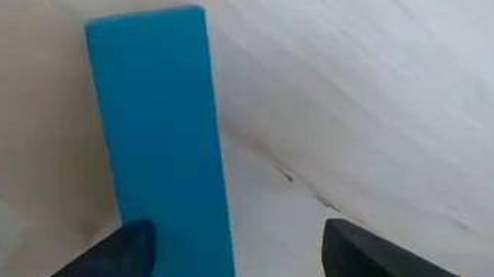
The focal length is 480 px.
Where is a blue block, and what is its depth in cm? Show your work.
Position in the image: (161, 161)
Opposite edges: (112, 173), (221, 159)
Size in the image = √((221 − 112)² + (173 − 159)²) = 110 px
Actual size ≈ 2.2 cm
Depth = focal length × actual size ÷ size in the image = 480 × 2.2 ÷ 110 = 9.6 cm
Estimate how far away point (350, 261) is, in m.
0.097
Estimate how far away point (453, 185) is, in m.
0.125
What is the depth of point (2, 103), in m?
0.102
